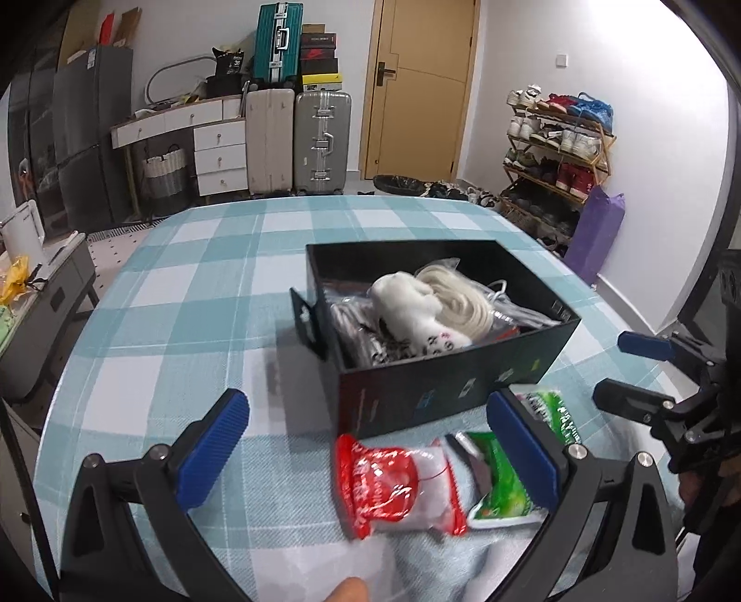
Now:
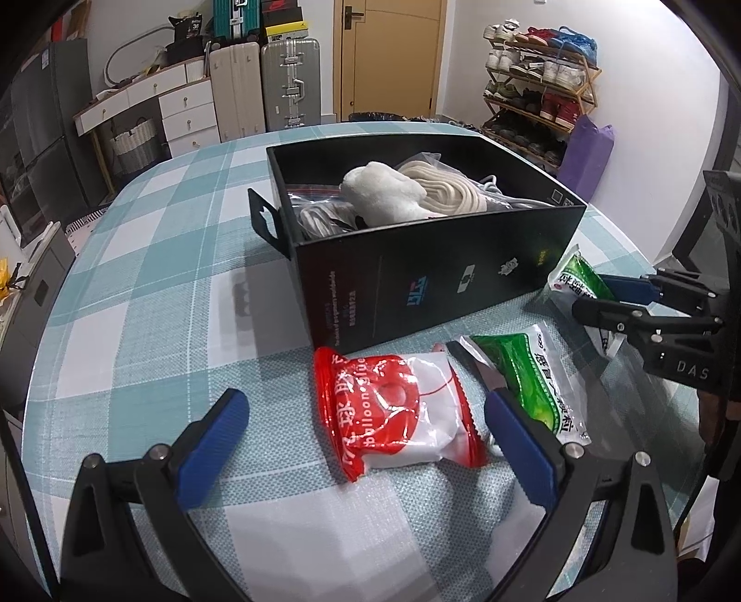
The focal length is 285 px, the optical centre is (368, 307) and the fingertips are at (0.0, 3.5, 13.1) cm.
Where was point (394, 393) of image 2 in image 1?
[400, 477]
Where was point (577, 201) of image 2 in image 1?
[572, 313]
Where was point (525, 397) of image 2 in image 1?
[503, 484]
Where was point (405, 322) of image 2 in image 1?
[414, 418]
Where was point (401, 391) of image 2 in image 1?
[405, 476]
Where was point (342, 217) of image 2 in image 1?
[369, 320]
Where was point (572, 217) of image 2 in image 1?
[565, 331]
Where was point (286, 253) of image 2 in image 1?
[321, 356]
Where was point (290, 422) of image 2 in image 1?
[312, 489]
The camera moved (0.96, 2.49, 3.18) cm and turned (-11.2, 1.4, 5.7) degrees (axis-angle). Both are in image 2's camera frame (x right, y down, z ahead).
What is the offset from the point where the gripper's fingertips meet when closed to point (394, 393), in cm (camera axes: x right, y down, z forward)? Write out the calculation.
Same point in image 1: (400, 477)
Lens distortion: too large to triangulate
Estimated depth ≈ 11.0 cm
Right of the camera = (x - centre x) · depth / focal length = (394 - 368) · 11.0 / 285 = 1.0 cm
Down from the camera = (y - centre y) · depth / focal length = (393 - 307) · 11.0 / 285 = 3.3 cm
Offset = (right, down, depth) - fingertips = (1.0, 3.3, 11.0) - (0.0, 3.5, 13.1) = (1.0, -0.2, -2.1) cm
Between the fingers? yes
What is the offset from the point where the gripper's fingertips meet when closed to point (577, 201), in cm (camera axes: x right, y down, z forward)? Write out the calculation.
Same point in image 1: (572, 313)
Lens distortion: too large to triangulate
Estimated depth ≈ 13.8 cm
Right of the camera ≈ 13.5 cm
Down from the camera ≈ -6.9 cm
Offset = (right, down, depth) - fingertips = (13.5, -6.9, 13.8) - (0.0, 3.5, 13.1) = (13.5, -10.4, 0.7) cm
Between the fingers? no
